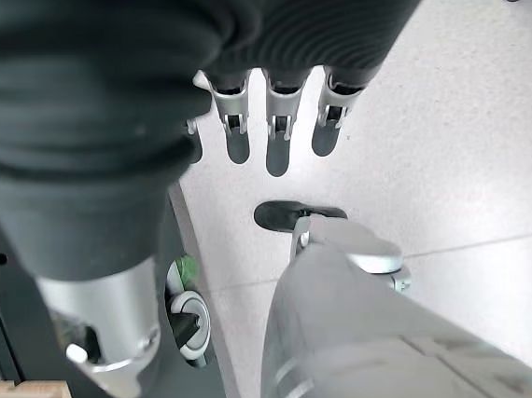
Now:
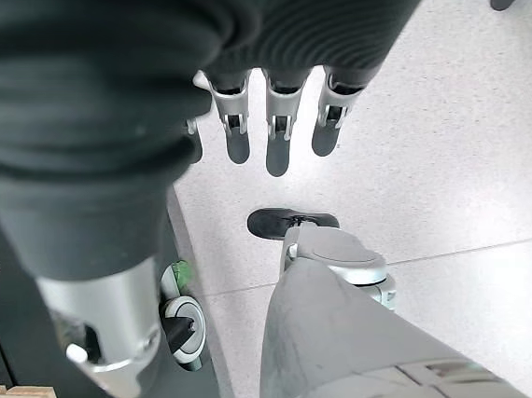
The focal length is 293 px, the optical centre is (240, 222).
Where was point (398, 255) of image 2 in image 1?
[407, 249]
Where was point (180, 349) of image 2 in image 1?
[186, 345]
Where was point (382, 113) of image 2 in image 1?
[393, 104]
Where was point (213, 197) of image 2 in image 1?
[219, 190]
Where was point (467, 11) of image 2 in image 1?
[479, 2]
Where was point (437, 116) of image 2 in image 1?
[448, 108]
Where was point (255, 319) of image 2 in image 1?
[261, 313]
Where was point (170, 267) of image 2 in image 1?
[175, 263]
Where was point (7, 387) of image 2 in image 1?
[16, 382]
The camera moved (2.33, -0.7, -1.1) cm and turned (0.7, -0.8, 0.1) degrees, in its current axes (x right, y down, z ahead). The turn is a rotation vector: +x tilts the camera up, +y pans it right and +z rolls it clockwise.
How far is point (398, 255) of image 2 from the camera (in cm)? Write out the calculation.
Match in image 1: (407, 249)
Lens distortion: small
Corrected for the turn = (407, 249) rotated by (-0.7, 0.8, -0.1) degrees = (413, 253)
Parallax in x = 413 - 398 = 15 px
Pixels from centre = 413 - 240 = 173 px
Depth = (focal length * move right - pixels from centre * move ahead) / parallax = (293 * 2.33 - 173 * (-1.1)) / 15 = (682.69 - (-190.3)) / 15 = 872.99 / 15 = 58.2 cm
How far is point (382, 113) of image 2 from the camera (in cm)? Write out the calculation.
Match in image 1: (393, 104)
Lens distortion: small
Corrected for the turn = (393, 104) rotated by (-0.7, 0.8, -0.1) degrees = (397, 107)
Parallax in x = 397 - 382 = 15 px
Pixels from centre = 397 - 240 = 157 px
Depth = (focal length * move right - pixels from centre * move ahead) / parallax = (293 * 2.33 - 157 * (-1.1)) / 15 = (682.69 - (-172.7)) / 15 = 855.39 / 15 = 57.0 cm
